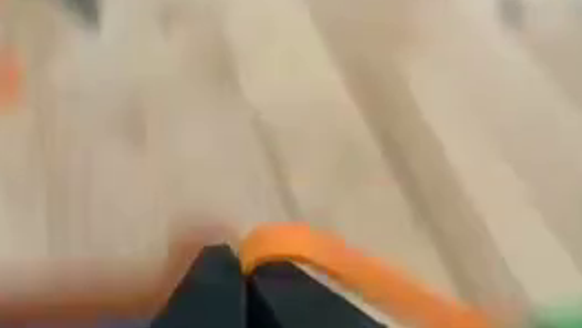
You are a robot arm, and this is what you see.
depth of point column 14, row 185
0.28 m or so.
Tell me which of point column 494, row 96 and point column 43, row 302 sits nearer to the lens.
That's point column 43, row 302.
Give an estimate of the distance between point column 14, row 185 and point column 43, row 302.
roughly 0.09 m
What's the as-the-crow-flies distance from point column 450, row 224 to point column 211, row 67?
Just about 0.13 m.
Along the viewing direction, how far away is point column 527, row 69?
Its depth is about 0.35 m.
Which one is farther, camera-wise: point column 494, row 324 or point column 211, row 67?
point column 211, row 67
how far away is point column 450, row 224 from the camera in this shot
Its depth is about 0.29 m.
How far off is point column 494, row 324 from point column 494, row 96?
About 0.12 m, straight-line.
